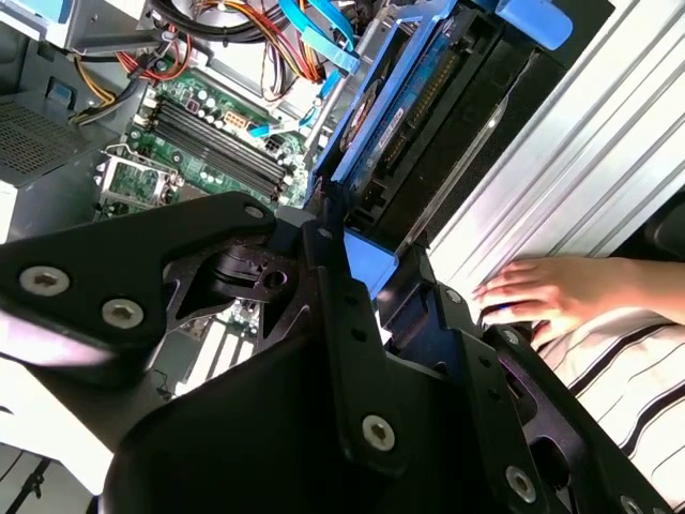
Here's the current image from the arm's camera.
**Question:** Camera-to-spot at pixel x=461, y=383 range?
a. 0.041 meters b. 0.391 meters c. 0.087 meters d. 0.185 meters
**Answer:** c

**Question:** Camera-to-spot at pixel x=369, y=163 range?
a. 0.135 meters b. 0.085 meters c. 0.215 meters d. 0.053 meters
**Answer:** a

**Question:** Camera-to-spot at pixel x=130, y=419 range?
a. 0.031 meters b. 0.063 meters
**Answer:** b

